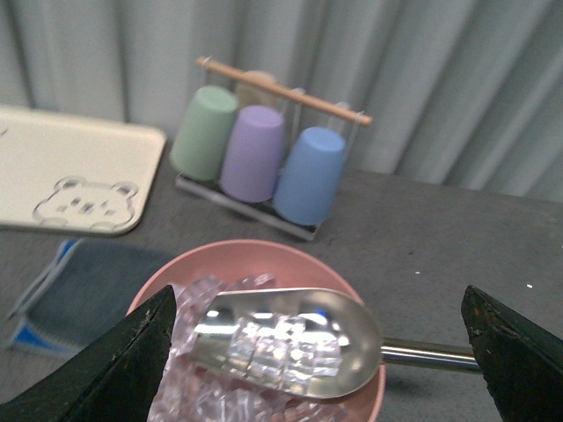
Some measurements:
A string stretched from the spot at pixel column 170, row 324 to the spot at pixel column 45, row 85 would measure six hundred forty-three millimetres.
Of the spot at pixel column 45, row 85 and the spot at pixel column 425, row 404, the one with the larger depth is the spot at pixel column 45, row 85.
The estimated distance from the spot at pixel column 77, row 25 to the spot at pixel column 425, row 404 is six hundred sixty millimetres.
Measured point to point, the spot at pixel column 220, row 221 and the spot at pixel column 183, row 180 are ninety-five millimetres apart.
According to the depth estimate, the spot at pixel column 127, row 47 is five hundred fifty millimetres from the camera.
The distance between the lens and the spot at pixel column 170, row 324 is ninety-seven millimetres.
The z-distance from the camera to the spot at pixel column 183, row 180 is five hundred forty-two millimetres.
